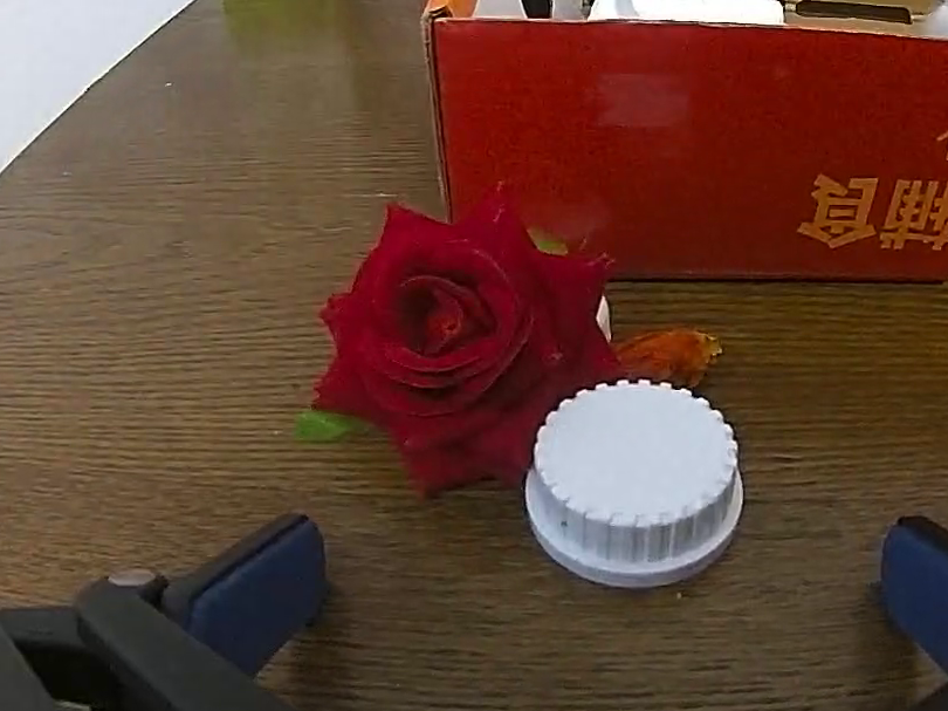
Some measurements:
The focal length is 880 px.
The cardboard box seen at (845, 150) is at a depth of 195 millimetres.
The span of the white ribbed jar lid seen at (637, 489) from edge to edge is 39 millimetres.
The camera sees the red rose at a depth of 157 millimetres.
